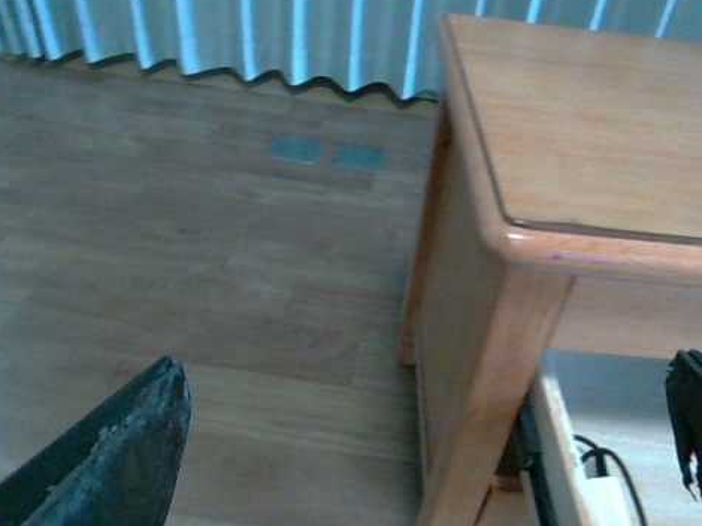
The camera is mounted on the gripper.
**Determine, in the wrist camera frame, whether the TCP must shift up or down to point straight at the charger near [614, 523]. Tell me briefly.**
Should be down.

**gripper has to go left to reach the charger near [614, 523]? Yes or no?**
No.

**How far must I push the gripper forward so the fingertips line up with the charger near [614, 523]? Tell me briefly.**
15 centimeters forward.

